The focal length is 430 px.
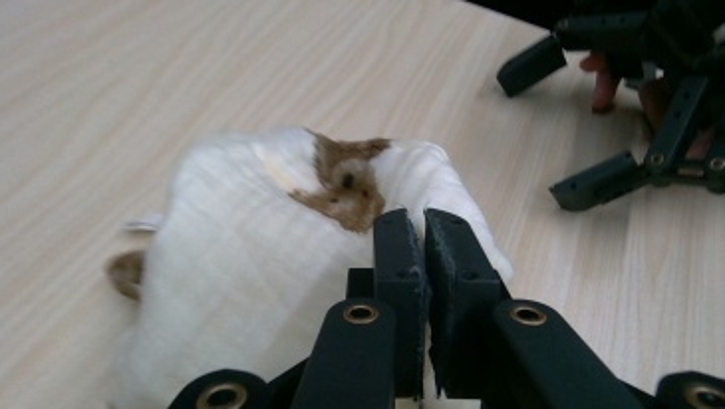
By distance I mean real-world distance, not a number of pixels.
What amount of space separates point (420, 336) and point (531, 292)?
13.4 centimetres

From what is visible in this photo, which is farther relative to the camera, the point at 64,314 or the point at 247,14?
the point at 247,14

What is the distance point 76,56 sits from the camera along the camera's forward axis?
10.30 inches

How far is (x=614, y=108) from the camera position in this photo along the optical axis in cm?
28.9

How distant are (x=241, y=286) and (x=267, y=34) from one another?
0.21m

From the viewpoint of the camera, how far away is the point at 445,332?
0.08 meters

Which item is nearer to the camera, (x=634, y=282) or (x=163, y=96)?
(x=634, y=282)

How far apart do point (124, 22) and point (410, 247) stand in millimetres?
285

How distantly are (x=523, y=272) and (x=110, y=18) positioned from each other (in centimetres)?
29.9

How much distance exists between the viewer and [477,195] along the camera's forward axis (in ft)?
0.75

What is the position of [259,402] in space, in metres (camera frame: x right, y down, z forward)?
(-0.013, 0.026, 0.056)

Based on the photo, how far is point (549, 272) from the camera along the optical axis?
0.20 meters

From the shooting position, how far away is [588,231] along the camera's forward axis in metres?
0.22

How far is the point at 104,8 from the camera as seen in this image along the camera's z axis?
0.963ft

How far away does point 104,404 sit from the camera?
0.491 ft

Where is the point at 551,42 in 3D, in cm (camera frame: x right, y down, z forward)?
(11.4, -9.8, 25.7)

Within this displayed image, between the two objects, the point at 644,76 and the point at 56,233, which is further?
the point at 644,76
